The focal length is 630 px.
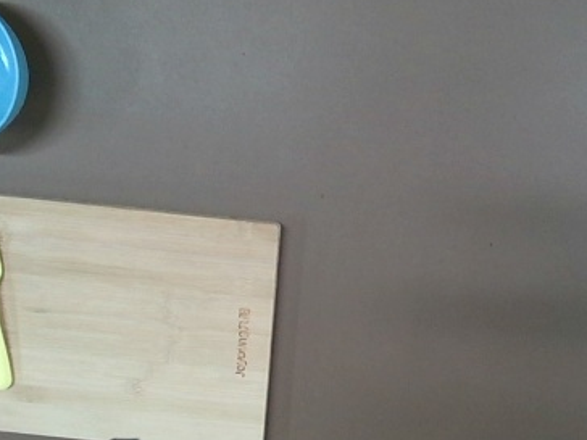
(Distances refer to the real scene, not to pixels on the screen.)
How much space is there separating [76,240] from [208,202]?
12.9cm

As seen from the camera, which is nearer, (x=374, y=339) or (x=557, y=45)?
(x=557, y=45)

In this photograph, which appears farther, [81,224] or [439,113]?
[81,224]

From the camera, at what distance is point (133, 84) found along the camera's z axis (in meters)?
0.60

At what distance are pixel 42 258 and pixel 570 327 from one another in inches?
20.24

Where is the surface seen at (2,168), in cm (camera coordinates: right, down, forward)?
(-27.2, -4.8, 62.2)

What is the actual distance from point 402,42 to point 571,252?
25.7cm

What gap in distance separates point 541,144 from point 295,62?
240 millimetres

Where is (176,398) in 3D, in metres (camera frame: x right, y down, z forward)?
(-0.115, 0.178, 0.629)

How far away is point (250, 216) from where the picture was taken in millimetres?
605

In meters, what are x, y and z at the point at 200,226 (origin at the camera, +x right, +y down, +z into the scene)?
(-0.085, 0.006, 0.598)

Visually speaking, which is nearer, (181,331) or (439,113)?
(439,113)

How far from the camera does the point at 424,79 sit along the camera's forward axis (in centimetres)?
57.0

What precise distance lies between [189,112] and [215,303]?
181 mm

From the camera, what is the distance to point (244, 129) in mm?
594

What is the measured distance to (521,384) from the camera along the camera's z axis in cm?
60.3

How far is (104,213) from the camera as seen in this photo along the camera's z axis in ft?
1.99

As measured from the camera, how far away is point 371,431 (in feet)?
2.05

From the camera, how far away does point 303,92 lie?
0.58m

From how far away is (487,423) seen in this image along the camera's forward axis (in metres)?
0.61

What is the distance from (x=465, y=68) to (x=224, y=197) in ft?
0.83
